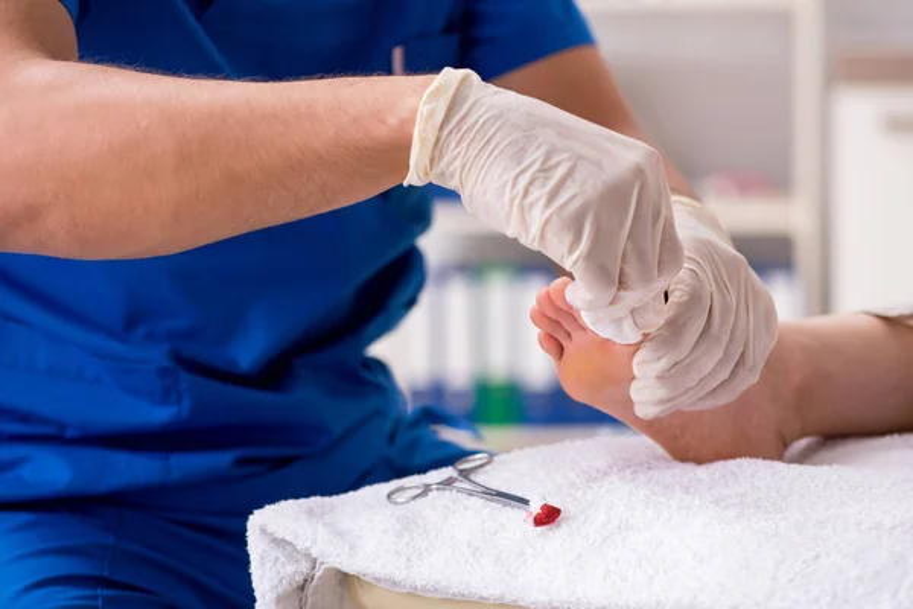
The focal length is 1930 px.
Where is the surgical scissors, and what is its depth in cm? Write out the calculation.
Pixel: (452, 483)
Opposite edges: (387, 494), (528, 500)
Size in pixels = √((528 - 387)² + (500 - 494)²) = 141 px
True size ≈ 10.5 cm
Depth = focal length · true size / size in pixels = 1930 · 10.5 / 141 = 143.7 cm
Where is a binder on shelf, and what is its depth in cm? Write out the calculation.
Pixel: (533, 357)
Opposite edges: (525, 270), (540, 424)
Size in pixels = √((540 - 525)² + (424 - 270)²) = 155 px
True size ≈ 28.3 cm
Depth = focal length · true size / size in pixels = 1930 · 28.3 / 155 = 352.4 cm
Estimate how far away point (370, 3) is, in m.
1.79
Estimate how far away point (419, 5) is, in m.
1.82
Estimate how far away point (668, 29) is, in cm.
388.8
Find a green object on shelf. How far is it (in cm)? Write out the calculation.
Pixel: (496, 347)
Opposite edges: (496, 264), (498, 424)
Size in pixels = √((498 - 496)² + (424 - 264)²) = 160 px
True size ≈ 29.2 cm
Depth = focal length · true size / size in pixels = 1930 · 29.2 / 160 = 352.2 cm
